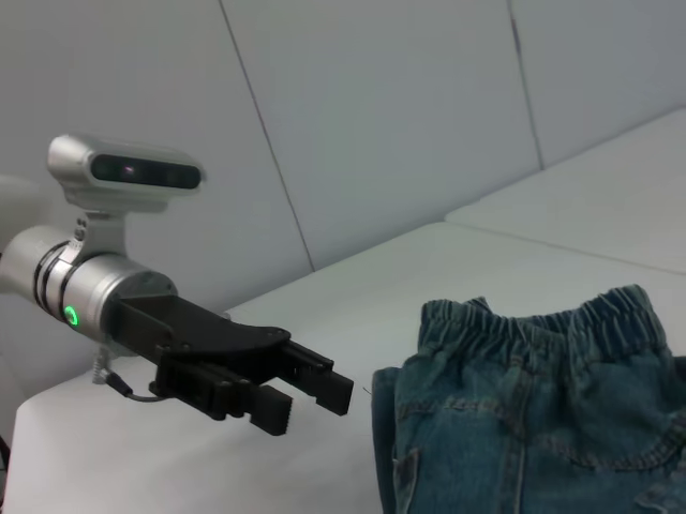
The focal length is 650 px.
Give the depth of point (240, 74) relative to the camera.

Maybe 76.7 cm.

What depth does the camera see point (615, 425) at?

It's 35.8 cm away.

How far does point (12, 401) lie from the point of view of this shot?

The depth is 78.4 cm.

How far is point (262, 48) from me, looking through this camera?

About 76.7 cm from the camera.

